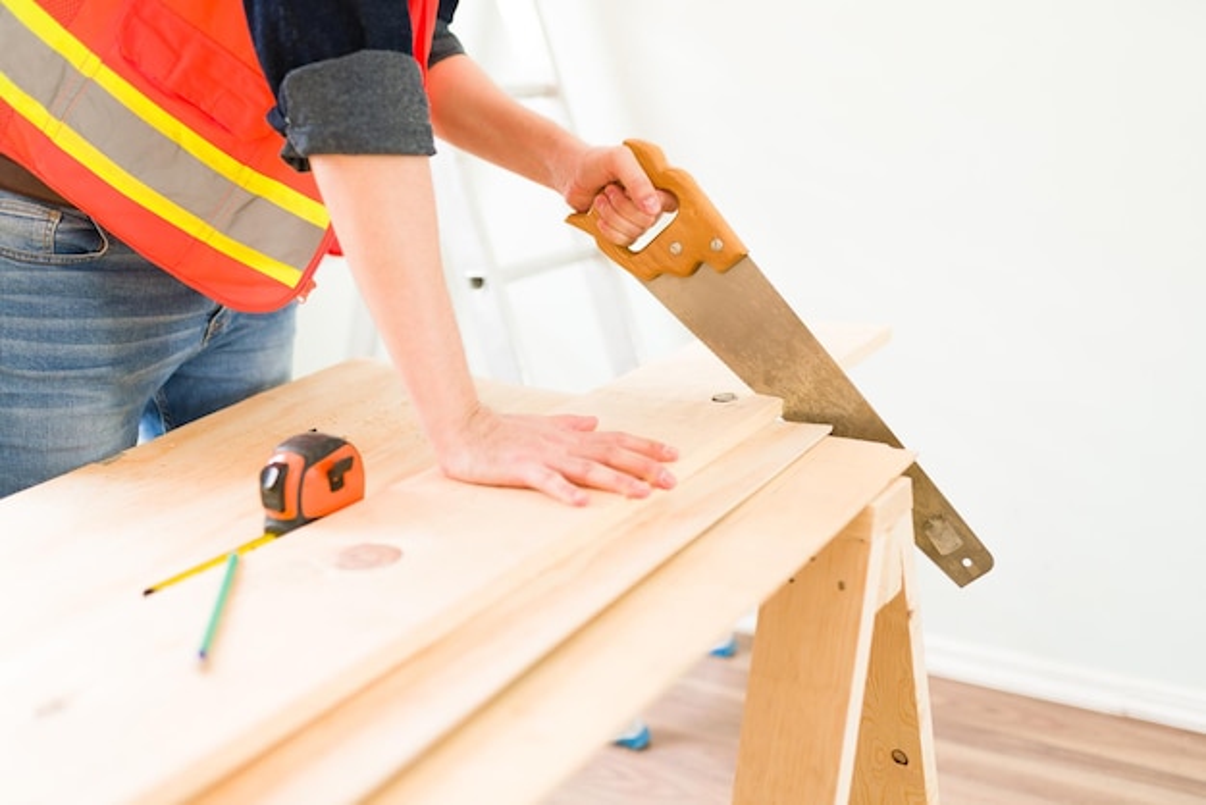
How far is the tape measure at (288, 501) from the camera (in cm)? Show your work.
Opposite edges: (143, 591), (365, 491)
Real size ≈ 20.3 cm
Apparent size = √((365 − 143)² + (591 − 491)²) = 243 px
Focal length ≈ 1220 px
Distance from the camera = focal length × real size / apparent size = 1220 × 20.3 / 243 = 101.9 cm
